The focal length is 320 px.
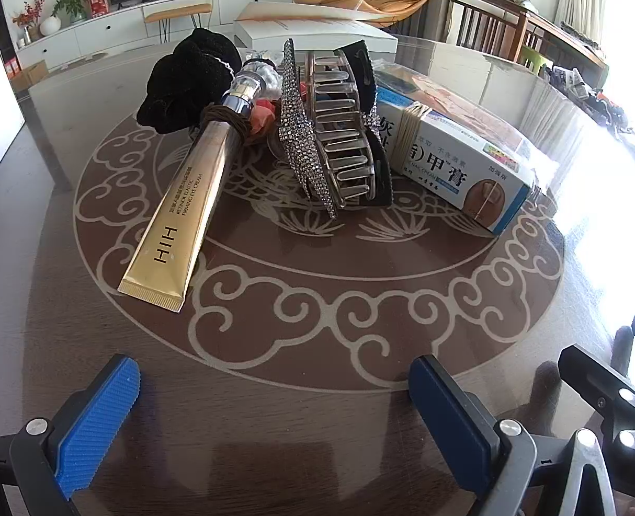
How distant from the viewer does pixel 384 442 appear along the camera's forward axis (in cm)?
10.2

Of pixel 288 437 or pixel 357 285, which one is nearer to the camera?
pixel 288 437

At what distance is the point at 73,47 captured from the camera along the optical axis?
1685mm

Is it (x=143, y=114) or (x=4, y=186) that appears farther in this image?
(x=4, y=186)

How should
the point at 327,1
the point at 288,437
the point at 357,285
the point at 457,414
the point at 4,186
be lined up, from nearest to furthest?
the point at 457,414 < the point at 288,437 < the point at 357,285 < the point at 4,186 < the point at 327,1

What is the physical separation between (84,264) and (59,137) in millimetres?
176

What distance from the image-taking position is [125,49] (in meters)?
1.928

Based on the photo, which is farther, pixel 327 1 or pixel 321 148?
pixel 327 1

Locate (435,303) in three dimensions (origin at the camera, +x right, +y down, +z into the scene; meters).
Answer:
(0.055, 0.020, 0.141)

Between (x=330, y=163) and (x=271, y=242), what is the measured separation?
4.8 cm

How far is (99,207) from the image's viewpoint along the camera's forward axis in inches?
6.14

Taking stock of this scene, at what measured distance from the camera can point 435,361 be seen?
106mm

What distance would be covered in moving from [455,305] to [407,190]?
0.257ft

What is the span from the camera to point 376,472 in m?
0.095

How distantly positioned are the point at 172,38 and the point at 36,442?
2.908m

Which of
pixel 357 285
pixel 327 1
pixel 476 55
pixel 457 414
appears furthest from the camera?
pixel 327 1

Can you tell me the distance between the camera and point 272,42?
1.075 ft

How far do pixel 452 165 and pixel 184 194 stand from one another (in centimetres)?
14.2

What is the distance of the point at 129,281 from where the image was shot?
12.6 centimetres

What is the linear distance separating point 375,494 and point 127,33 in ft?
9.960

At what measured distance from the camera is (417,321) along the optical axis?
13.4 cm

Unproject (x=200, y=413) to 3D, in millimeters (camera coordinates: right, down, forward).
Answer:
(-41, 56, 101)

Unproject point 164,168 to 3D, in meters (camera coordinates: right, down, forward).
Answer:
(-0.094, -0.058, 0.180)
